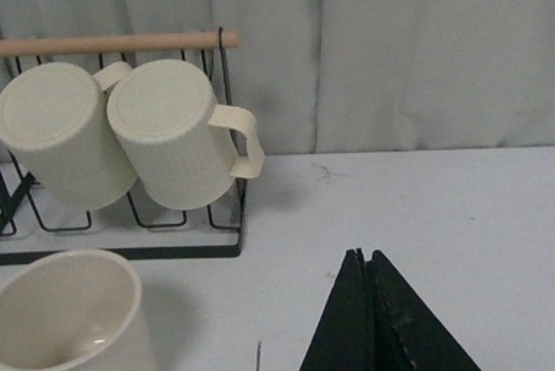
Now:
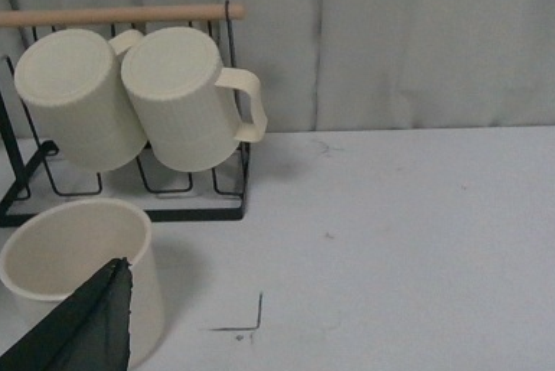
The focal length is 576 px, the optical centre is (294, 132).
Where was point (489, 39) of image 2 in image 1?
[498, 60]
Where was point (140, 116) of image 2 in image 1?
[129, 155]
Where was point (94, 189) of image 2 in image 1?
[83, 224]
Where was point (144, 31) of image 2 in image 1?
[133, 62]
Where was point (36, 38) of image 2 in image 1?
[20, 68]
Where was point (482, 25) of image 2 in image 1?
[491, 45]
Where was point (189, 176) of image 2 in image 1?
[183, 212]
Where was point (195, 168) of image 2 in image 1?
[189, 206]
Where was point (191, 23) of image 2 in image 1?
[183, 53]
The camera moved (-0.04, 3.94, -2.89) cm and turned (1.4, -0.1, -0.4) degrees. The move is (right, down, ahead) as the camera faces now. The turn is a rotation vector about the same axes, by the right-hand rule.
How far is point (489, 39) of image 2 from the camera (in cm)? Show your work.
Same point in image 1: (498, 60)
Lens distortion: small
Without the rotation = (498, 60) rotated by (-1.4, 0.1, 0.4) degrees = (499, 76)
Disparity in y = 76 - 39 = 37 px
Pixels from centre = 76 - 132 = -56 px
Depth = (focal length · move down - pixels from centre · move ahead) / disparity = (576 · 3.94 - (-56) · (-2.89)) / 37 = (2269.44 - 161.84) / 37 = 2107.6 / 37 = 57.0 cm
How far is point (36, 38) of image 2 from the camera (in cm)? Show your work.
Same point in image 1: (20, 68)
Lens distortion: small
Without the rotation = (20, 68) rotated by (-1.4, 0.1, 0.4) degrees = (22, 80)
Disparity in y = 80 - 38 = 42 px
Pixels from centre = 80 - 132 = -52 px
Depth = (focal length · move down - pixels from centre · move ahead) / disparity = (576 · 3.94 - (-52) · (-2.89)) / 42 = (2269.44 - 150.28) / 42 = 2119.16 / 42 = 50.5 cm
